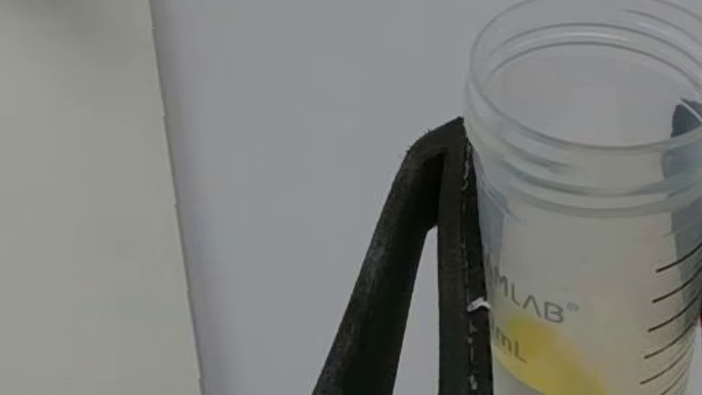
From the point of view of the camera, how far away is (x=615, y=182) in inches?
3.83

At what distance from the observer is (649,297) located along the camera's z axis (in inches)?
4.21

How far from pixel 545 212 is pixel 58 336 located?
321 millimetres

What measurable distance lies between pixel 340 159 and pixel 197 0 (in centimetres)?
12.6

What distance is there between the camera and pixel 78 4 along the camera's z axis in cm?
45.4

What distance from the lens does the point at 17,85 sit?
0.407 m

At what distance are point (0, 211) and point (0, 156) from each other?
0.024 m

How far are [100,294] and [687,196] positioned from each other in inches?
13.69

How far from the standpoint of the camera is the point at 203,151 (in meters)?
0.479

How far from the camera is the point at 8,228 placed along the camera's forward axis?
15.10 inches

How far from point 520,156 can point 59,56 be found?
36.9 centimetres

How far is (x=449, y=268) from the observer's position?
10.1 cm

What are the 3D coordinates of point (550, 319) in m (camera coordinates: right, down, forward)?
(0.026, 0.016, 0.111)

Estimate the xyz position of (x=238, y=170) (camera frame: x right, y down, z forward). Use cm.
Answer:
(-5.3, -1.4, 46.6)

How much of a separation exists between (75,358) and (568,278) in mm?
321

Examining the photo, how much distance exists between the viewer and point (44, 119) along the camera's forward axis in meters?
0.415

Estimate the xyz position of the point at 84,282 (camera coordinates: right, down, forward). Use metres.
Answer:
(-0.111, 0.036, 0.407)

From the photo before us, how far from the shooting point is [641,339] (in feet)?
0.365
